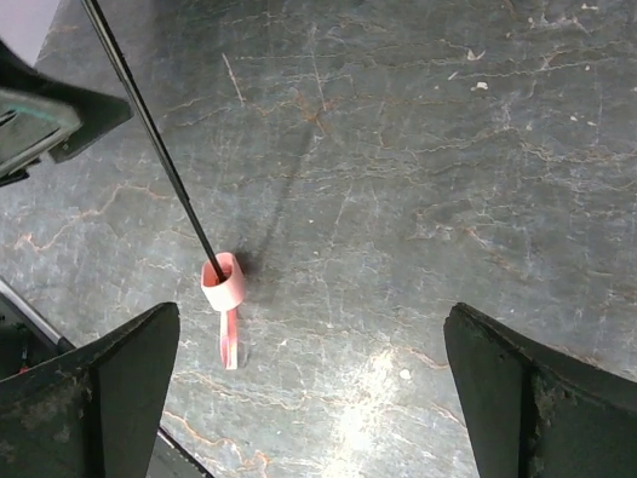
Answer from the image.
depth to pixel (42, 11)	66.6 cm
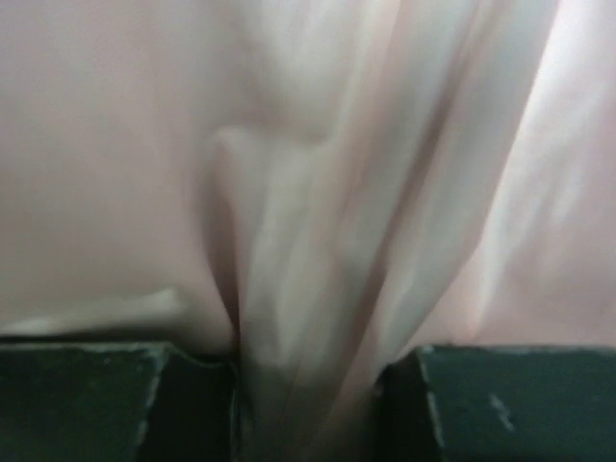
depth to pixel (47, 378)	3.3 cm
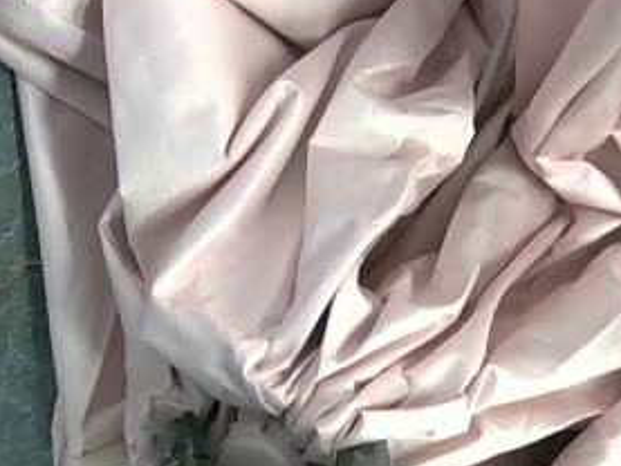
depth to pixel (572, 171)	15.7 cm
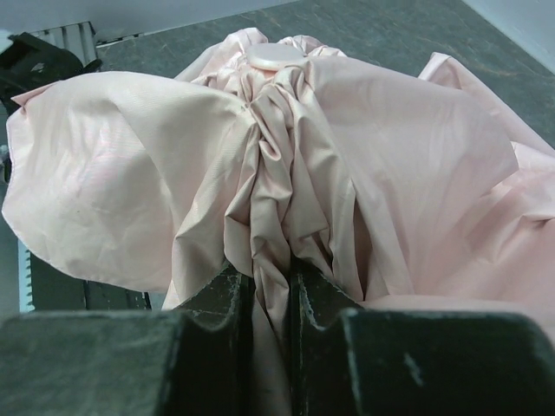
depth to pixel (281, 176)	10.0 cm
